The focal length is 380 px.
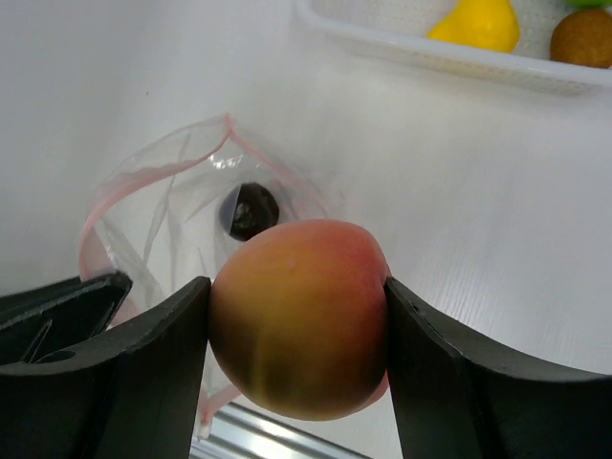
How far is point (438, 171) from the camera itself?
42.2 cm

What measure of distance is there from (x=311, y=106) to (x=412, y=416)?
16.04 inches

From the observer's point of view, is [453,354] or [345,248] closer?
[453,354]

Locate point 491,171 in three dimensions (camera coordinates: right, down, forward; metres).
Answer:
(0.206, -0.068, 0.412)

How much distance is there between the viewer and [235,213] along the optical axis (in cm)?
41.1

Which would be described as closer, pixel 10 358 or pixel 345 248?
pixel 345 248

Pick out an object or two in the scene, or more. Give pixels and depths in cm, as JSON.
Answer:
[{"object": "brown fruit", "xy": [583, 36], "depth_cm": 36.0}, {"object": "peach-orange fake fruit", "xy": [298, 320], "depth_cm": 11.7}, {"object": "dark purple fruit", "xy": [253, 208], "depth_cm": 41.1}]

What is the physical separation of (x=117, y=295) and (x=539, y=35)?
48.6cm

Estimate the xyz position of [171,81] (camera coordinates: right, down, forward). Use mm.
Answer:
(-177, -199, 490)

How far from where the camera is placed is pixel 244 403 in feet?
1.434

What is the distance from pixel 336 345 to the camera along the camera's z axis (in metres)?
0.116

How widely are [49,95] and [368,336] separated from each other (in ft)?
1.964

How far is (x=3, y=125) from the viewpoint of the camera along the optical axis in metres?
0.530

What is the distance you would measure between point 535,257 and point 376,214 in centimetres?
17.5

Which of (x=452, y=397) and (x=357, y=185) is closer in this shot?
(x=452, y=397)

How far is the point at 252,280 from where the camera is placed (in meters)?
0.123

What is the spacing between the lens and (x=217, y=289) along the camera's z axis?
0.131 metres

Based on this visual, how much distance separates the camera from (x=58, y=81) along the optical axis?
0.521 m
